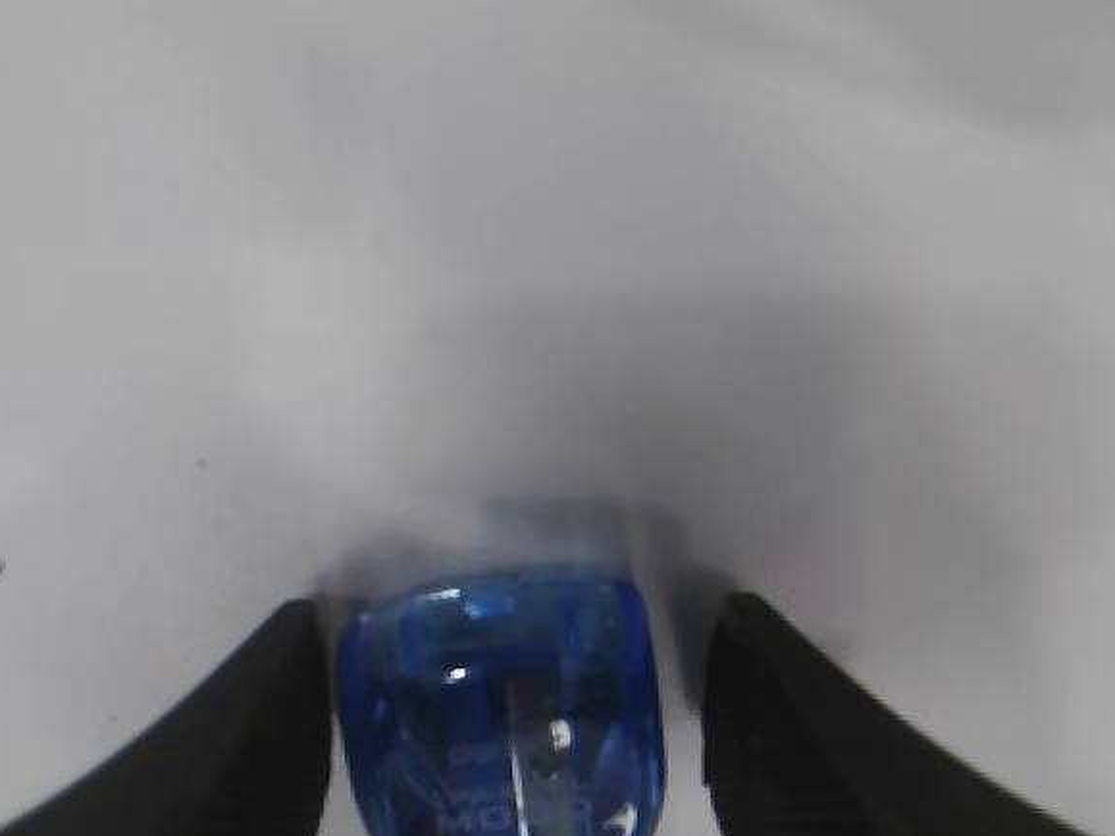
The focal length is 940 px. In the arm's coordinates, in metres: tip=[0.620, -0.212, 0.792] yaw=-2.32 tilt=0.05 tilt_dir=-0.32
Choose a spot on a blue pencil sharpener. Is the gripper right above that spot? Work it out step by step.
Blue pencil sharpener: at (503, 740)
Going straight down, the gripper lands at: (512, 624)
Error right in the picture ~ -0.001 m
Error up in the picture ~ -0.002 m
Picture right, in the arm's axes = (cos(yaw), sin(yaw)) = (cos(-2.32), sin(-2.32)) = (-0.681, -0.732)
Picture up, in the arm's axes = (-sin(yaw), cos(yaw)) = (0.732, -0.681)
Move = error right * picture right + error up * picture up = -0.001 * (-0.681, -0.732) + (-0.002) * (0.732, -0.681) = (-0.001, 0.002) m
Goal = tip + move = (0.620, -0.212) + (-0.001, 0.002) = (0.619, -0.210) m
Distance to move = sqrt((-0.001)**2 + 0.002**2) = 0.002 m
Lined up (within 0.02 m)? 0.002 < 0.02, so yes
